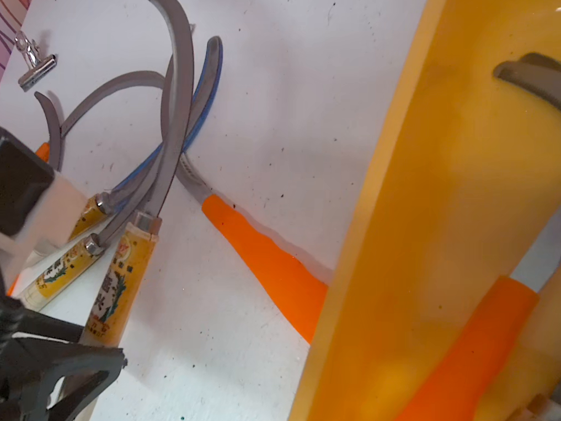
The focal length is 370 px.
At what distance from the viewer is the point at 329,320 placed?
0.153m

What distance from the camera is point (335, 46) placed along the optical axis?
0.283 meters

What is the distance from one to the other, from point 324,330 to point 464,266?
9.2 cm

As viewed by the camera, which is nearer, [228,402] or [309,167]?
[228,402]

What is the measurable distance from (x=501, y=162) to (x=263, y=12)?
0.209 m

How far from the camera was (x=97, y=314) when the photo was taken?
0.211 m

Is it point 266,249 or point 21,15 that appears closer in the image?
point 266,249

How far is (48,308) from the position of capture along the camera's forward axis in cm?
31.8

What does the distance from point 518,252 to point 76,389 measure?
0.242 m

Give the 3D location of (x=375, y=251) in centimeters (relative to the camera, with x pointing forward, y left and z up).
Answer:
(16.8, -3.9, -1.8)

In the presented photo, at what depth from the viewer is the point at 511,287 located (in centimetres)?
18.0

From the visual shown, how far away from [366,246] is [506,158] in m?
0.102

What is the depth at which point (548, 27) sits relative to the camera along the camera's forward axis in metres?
0.225

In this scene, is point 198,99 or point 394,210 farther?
point 198,99

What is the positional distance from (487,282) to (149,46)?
342mm

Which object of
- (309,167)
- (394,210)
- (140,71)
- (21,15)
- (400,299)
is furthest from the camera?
(21,15)

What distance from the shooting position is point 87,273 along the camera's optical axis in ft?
1.022

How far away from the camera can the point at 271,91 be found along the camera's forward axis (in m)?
0.294

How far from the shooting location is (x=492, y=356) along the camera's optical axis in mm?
172

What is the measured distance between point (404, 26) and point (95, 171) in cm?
28.2

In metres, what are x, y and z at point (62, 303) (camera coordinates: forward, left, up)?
(0.312, 0.205, -0.081)

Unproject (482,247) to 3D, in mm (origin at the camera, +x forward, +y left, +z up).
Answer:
(204, -99, -19)

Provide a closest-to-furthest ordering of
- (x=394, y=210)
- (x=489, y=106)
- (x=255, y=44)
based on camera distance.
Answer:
(x=394, y=210), (x=489, y=106), (x=255, y=44)
